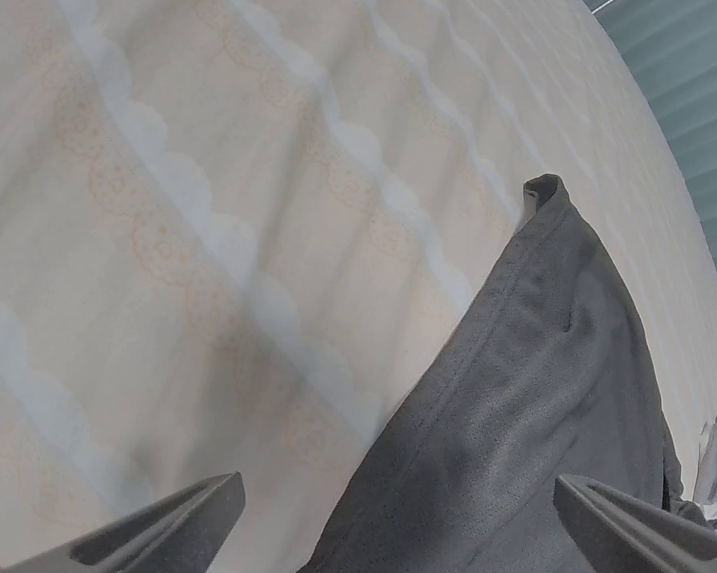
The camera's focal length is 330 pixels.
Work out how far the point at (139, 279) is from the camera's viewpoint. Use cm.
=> 9.6 cm, roughly.
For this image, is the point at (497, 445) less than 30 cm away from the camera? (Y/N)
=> Y
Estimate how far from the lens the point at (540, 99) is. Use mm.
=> I'd say 257 mm.
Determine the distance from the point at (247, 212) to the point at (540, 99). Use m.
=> 0.283 m
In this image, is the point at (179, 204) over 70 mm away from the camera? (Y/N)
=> Y
